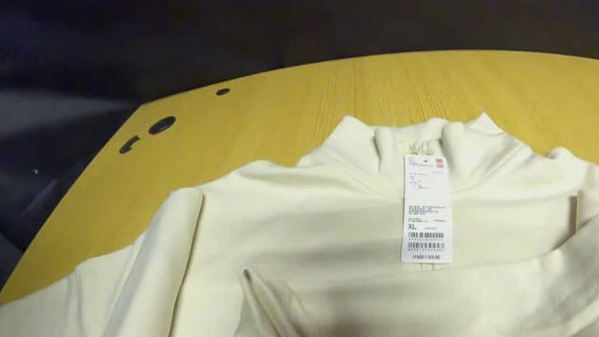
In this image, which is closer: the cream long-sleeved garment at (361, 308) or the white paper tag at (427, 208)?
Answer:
The cream long-sleeved garment.
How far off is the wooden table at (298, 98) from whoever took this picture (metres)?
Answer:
0.490 metres.
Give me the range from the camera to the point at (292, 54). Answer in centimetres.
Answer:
55.9 centimetres.
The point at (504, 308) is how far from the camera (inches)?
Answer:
6.8 inches.
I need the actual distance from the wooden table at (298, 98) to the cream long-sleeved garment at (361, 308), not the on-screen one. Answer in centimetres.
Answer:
36.4 centimetres.
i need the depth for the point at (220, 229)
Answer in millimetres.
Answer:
304 millimetres.
